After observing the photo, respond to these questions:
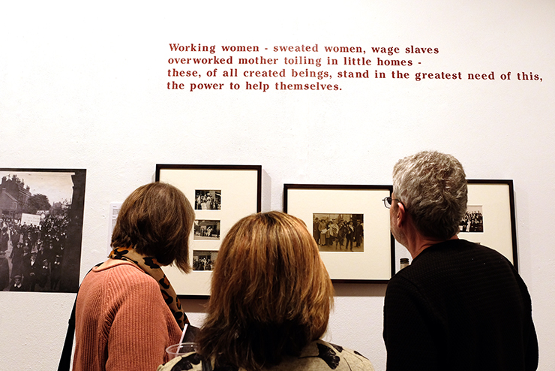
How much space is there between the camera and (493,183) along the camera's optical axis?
2189mm

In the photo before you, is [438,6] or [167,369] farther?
[438,6]

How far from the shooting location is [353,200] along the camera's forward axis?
7.05ft

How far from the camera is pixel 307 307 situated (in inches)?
35.0

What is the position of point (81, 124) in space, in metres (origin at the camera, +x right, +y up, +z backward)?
(-1.06, 0.33, -2.23)

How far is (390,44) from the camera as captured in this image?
2.30 meters

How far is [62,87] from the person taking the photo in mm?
2256

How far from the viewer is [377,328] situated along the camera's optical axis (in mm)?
2103

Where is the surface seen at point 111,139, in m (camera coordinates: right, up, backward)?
(-0.89, 0.25, -2.21)

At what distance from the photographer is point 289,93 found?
2.25 m

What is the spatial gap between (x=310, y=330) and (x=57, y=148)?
1.90m

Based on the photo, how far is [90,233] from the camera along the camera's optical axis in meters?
2.15

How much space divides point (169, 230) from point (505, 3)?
223 centimetres

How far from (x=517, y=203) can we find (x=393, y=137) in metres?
0.73

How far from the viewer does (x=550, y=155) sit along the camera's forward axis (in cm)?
226

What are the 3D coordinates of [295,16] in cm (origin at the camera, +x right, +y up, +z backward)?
(10, 92, -229)

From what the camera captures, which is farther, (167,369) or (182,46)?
(182,46)

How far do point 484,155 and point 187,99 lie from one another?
162 centimetres

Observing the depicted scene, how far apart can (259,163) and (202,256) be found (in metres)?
0.57

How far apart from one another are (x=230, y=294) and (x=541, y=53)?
7.62 ft
